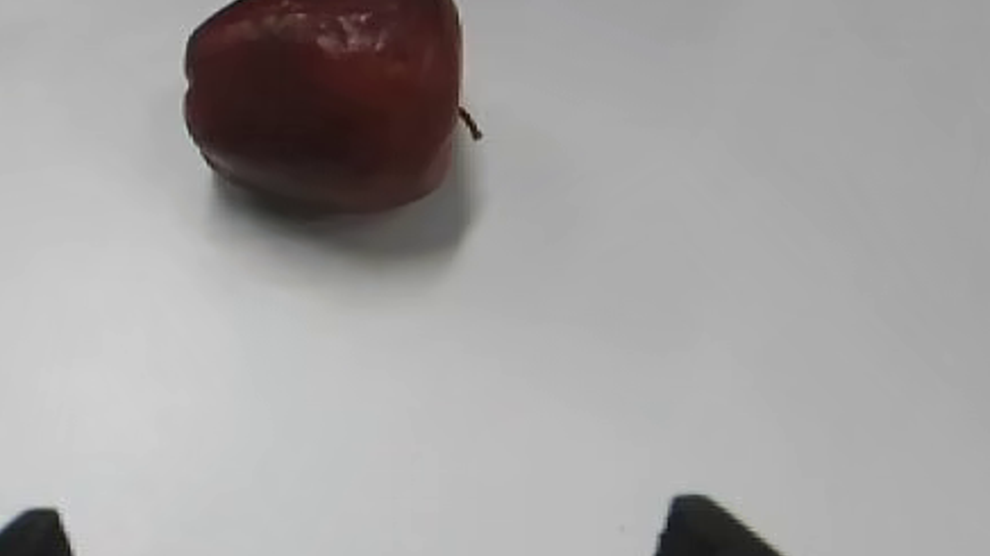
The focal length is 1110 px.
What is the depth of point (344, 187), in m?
0.315
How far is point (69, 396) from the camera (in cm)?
32.4
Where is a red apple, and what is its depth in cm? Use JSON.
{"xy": [323, 82], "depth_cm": 29.5}
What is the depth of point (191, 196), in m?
0.349
